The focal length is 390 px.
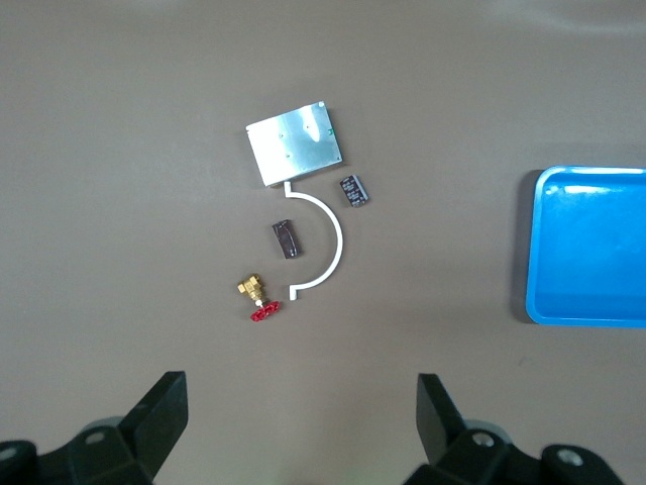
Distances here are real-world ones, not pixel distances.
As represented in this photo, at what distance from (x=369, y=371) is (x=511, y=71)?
0.56m

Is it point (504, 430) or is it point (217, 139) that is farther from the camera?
point (504, 430)

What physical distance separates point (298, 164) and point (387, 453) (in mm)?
536

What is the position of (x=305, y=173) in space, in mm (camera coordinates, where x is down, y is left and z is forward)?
(-117, 33, 627)

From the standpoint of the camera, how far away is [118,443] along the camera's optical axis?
0.339 ft

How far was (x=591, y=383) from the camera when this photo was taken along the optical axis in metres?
0.69

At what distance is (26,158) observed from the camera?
661 mm

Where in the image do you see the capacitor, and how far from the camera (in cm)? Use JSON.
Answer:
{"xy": [353, 191], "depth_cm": 64.2}

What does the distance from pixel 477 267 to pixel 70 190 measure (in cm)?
71.4

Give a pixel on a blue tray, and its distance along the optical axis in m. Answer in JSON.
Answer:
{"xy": [590, 248], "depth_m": 0.667}

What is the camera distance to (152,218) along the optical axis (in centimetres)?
67.0

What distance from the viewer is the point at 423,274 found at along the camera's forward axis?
0.68 m

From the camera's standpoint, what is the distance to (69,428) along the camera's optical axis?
707 millimetres

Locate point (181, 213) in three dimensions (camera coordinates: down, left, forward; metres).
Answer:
(-0.057, 0.248, 0.669)

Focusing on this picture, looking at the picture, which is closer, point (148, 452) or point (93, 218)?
point (148, 452)

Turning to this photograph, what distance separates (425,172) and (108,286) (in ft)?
1.91

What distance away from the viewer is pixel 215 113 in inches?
25.68

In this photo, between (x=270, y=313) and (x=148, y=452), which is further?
(x=270, y=313)

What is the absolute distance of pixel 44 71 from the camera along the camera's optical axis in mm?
648
